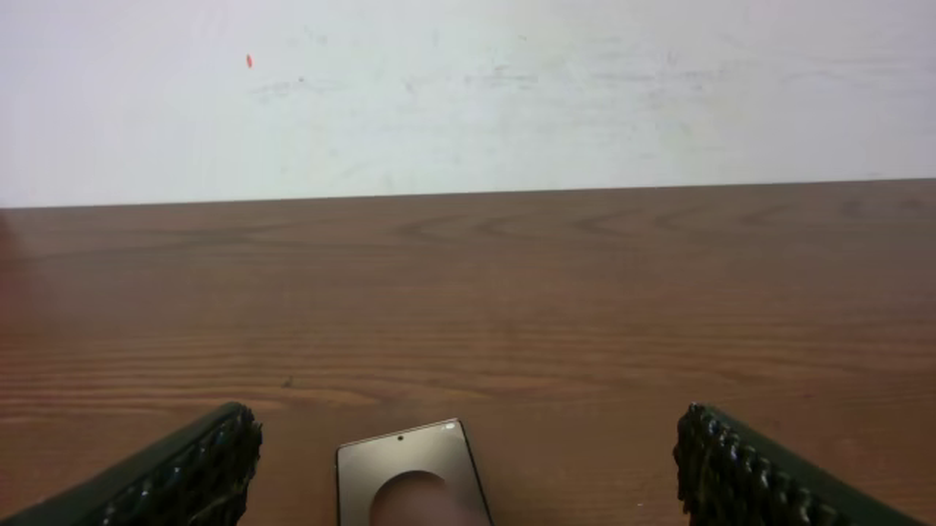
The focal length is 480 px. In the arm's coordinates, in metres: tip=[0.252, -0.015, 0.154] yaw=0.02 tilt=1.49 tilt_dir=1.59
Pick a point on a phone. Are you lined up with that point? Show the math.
Phone: pixel (407, 474)
Spot straight below the gripper: below the picture
Offset right in the picture ~ -0.036 m
Offset up in the picture ~ 0.102 m
Picture right, in the arm's axes = (cos(yaw), sin(yaw)) = (cos(0.02), sin(0.02)) = (1.000, 0.020)
Picture up, in the arm's axes = (-sin(yaw), cos(yaw)) = (-0.020, 1.000)
Move = offset right * picture right + offset up * picture up = -0.036 * (1.000, 0.020) + 0.102 * (-0.020, 1.000) = (-0.038, 0.101) m
Target = tip + move = (0.252, -0.015) + (-0.038, 0.101) = (0.214, 0.086) m
Distance to move = sqrt((-0.038)**2 + 0.101**2) = 0.108 m
Lined up (within 0.02 m)? 0.108 >= 0.02, so no
